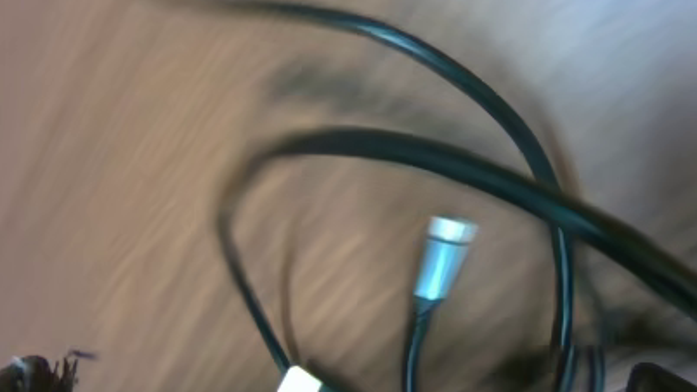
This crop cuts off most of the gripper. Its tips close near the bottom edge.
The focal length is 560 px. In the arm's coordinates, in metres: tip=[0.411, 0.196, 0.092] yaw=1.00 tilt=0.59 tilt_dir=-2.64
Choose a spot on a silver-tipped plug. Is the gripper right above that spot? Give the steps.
Silver-tipped plug: pixel (451, 231)
Spot straight below the gripper: (510, 250)
Gap right in the picture ~ -0.020 m
Gap up in the picture ~ 0.003 m
Picture right, in the arm's axes = (cos(yaw), sin(yaw)) = (cos(1.00), sin(1.00)) = (0.540, 0.841)
Picture up, in the arm's axes = (-sin(yaw), cos(yaw)) = (-0.841, 0.540)
Move = gap right * picture right + gap up * picture up = -0.020 * (0.540, 0.841) + 0.003 * (-0.841, 0.540) = (-0.013, -0.015) m
Target = tip + move = (0.411, 0.196) + (-0.013, -0.015) = (0.398, 0.181) m
Length of the move = sqrt((-0.013)**2 + (-0.015)**2) = 0.01985 m
Lined up (within 0.02 m)? 0.01985 < 0.02, so yes
